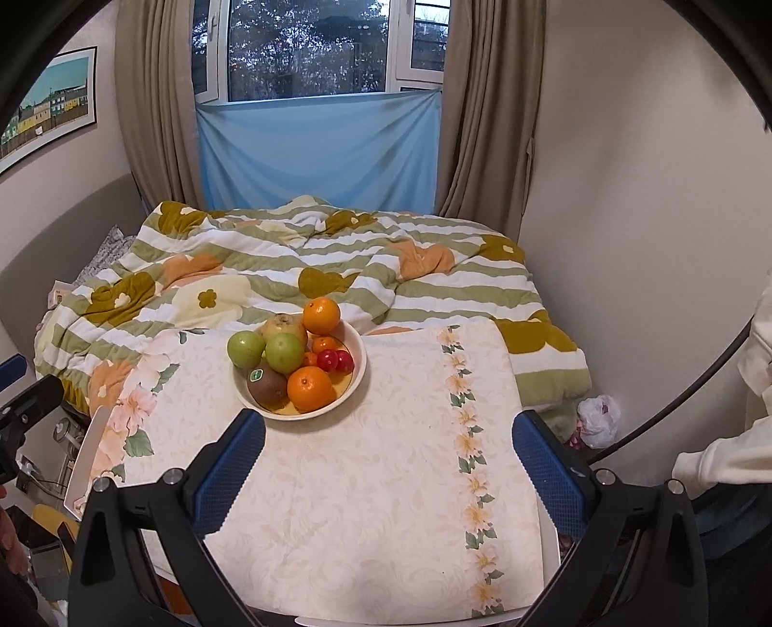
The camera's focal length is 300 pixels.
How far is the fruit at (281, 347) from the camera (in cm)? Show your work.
Physical size ≈ 5.3 cm
Edges: (273, 335), (296, 369)
Size in the image = sqrt((296 - 273)^2 + (369 - 335)^2) = 41 px
Distance from the camera = focal length * physical size / size in the image = 300 * 5.3 / 41 = 38.8 cm
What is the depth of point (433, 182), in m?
1.466
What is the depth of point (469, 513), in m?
0.289
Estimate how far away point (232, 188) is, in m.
1.412
